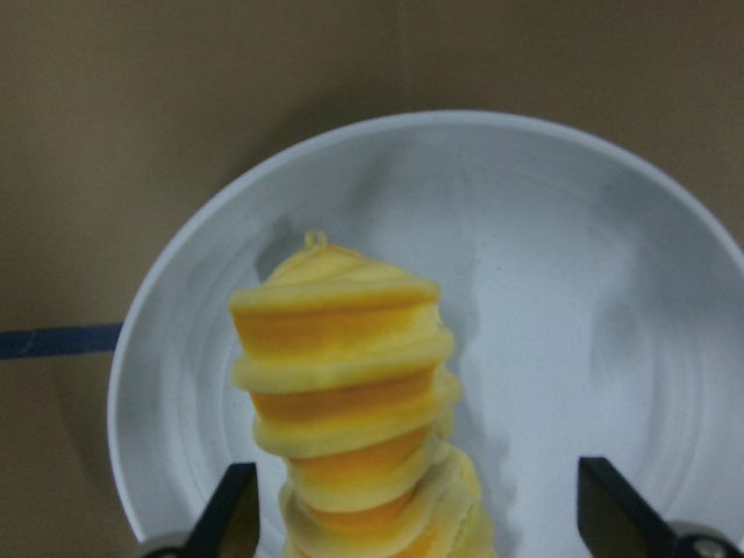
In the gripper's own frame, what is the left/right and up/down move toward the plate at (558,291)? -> Right 1.8 inches, up 2.1 inches
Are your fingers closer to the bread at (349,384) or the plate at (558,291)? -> The bread
